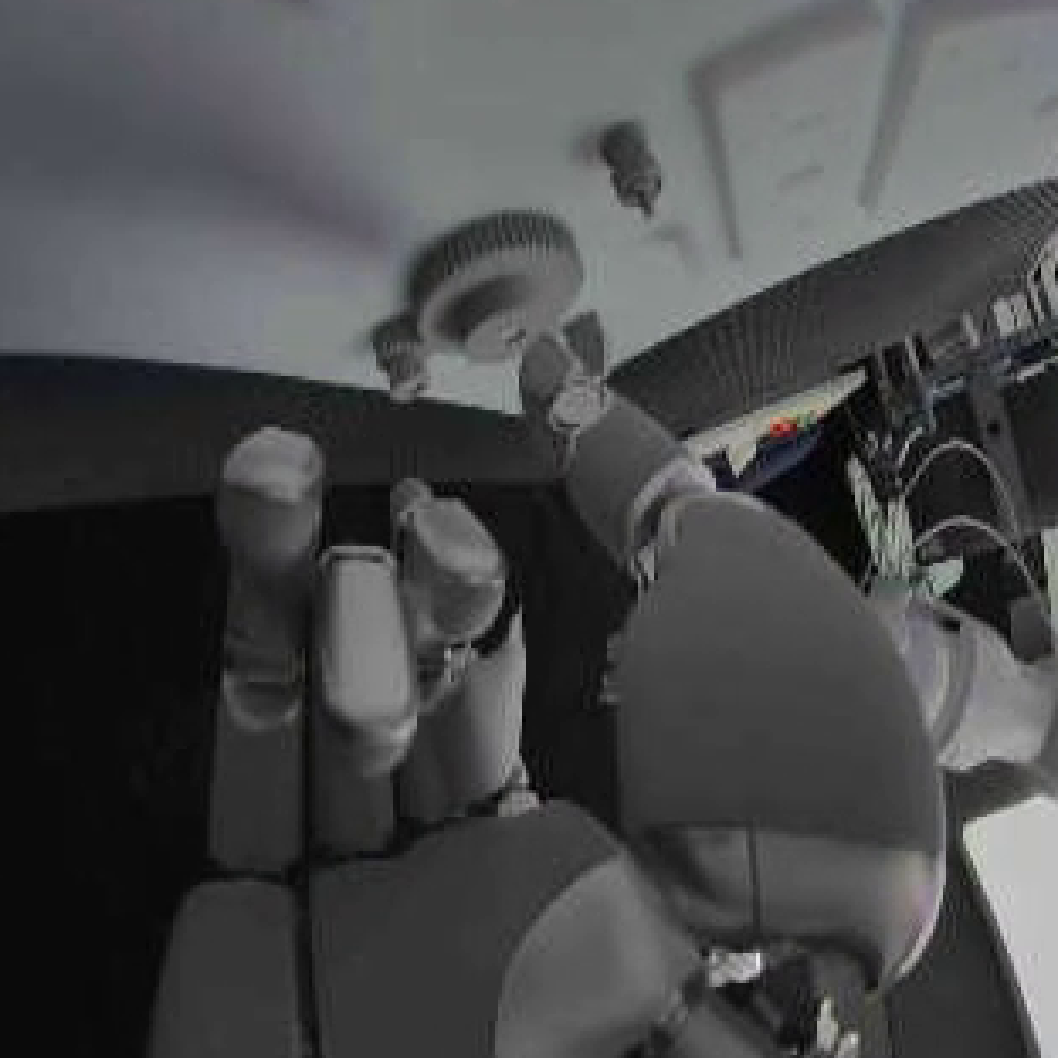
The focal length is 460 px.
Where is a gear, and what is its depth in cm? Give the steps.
Pixel: (496, 279)
Edges: (418, 333), (572, 234)
Size in the image = √((572 − 418)² + (333 − 234)²) = 183 px
True size ≈ 5.6 cm
Depth = focal length × true size / size in the image = 460 × 5.6 / 183 = 14.1 cm
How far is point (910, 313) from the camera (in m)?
0.35
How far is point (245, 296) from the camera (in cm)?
10.8
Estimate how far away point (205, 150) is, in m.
0.06
